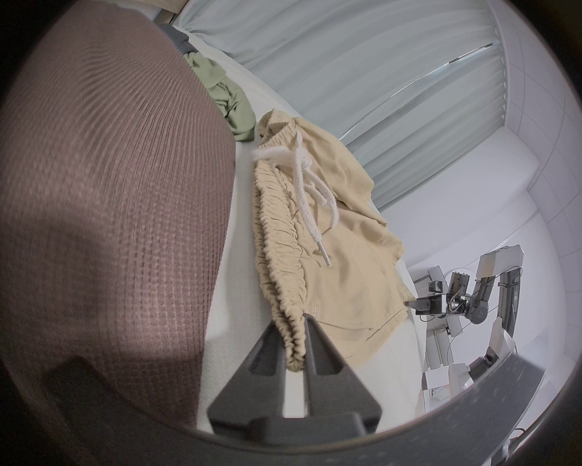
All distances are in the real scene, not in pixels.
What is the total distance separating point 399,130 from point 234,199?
5.481 ft

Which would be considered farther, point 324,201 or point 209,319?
point 324,201

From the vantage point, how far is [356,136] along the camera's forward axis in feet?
3.830

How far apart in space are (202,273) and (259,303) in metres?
0.040

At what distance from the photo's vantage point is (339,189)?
178 millimetres

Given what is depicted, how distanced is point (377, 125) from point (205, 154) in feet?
5.050

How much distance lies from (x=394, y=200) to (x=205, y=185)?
2409 mm

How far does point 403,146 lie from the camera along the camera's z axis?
4.079 ft

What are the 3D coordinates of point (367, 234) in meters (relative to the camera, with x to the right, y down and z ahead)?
(0.124, 0.001, 0.239)

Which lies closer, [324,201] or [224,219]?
[224,219]

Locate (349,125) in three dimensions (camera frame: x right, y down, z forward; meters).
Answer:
(0.468, -0.871, 1.072)

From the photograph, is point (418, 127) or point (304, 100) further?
point (418, 127)

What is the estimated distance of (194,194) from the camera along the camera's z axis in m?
0.066

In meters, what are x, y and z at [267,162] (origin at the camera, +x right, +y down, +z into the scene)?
(-0.019, -0.058, 0.121)

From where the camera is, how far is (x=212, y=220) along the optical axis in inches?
2.91

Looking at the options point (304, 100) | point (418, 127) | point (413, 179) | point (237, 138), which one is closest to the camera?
point (237, 138)

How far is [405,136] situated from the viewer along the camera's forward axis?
3.713ft

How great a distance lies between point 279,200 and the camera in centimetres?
11.1

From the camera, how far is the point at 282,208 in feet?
0.360

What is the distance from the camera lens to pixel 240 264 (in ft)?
0.296

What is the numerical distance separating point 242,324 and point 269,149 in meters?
0.123

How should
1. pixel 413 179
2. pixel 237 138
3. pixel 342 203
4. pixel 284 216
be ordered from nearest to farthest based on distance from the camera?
1. pixel 284 216
2. pixel 237 138
3. pixel 342 203
4. pixel 413 179

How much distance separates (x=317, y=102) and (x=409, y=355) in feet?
4.470
